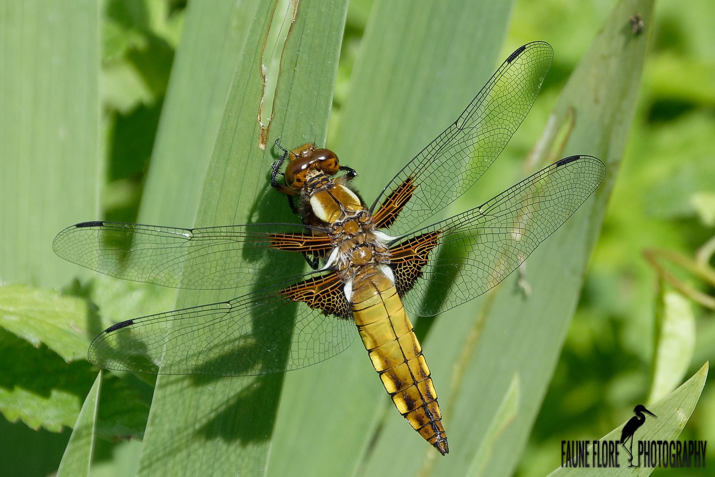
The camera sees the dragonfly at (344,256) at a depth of 89 millimeters.
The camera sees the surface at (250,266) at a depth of 80 millimeters.
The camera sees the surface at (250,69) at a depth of 74 millimeters.
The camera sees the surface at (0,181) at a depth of 89 millimeters.
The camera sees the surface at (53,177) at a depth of 91 millimeters.
